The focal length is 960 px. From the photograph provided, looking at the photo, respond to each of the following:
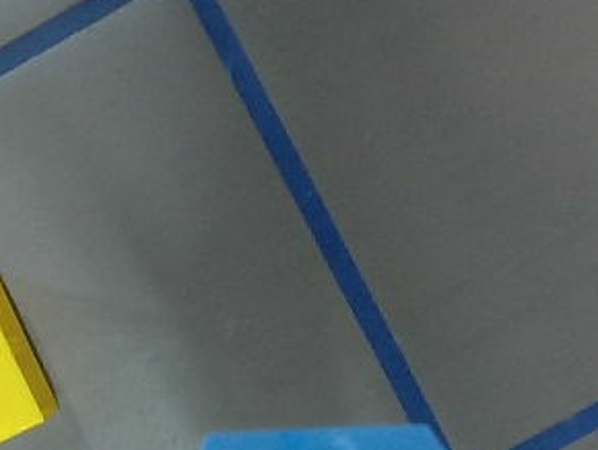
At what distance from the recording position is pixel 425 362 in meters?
0.39

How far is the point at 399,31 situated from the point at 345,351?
13.0 centimetres

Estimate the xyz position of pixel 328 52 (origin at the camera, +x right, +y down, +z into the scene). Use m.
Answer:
(0.011, -0.069, 0.397)

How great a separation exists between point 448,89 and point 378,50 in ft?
0.11

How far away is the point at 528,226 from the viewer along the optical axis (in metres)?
0.40

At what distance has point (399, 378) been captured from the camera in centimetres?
39.3

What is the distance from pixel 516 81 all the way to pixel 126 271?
0.572ft

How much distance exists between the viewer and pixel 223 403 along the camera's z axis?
15.21 inches

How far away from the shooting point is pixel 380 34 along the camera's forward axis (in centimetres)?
39.9

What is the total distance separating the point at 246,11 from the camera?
1.298ft

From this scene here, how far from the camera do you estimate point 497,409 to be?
39.5cm

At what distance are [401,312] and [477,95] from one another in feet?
0.30

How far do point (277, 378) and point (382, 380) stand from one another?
0.04 meters

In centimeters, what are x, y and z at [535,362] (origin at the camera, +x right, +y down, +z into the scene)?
(9.5, 5.6, 39.7)

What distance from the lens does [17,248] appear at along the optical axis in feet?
1.26

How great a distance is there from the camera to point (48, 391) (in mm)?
374

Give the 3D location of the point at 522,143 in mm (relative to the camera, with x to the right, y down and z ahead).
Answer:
(89, -32, 401)

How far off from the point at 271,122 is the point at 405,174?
0.06 metres
